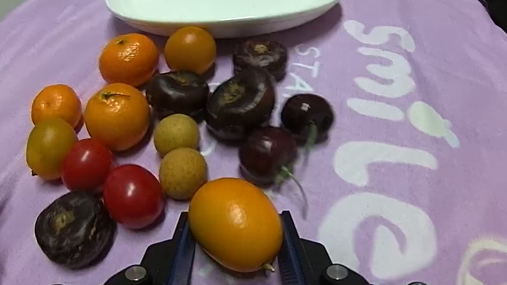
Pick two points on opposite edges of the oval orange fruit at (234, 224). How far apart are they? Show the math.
True size ~ 3.4 cm
Edge pixels: (218, 264), (252, 184)
Size in the image = sqrt((252 - 218)**2 + (264 - 184)**2) = 87 px
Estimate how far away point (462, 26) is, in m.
0.244
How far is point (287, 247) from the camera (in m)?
0.093
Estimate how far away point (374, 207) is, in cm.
13.1
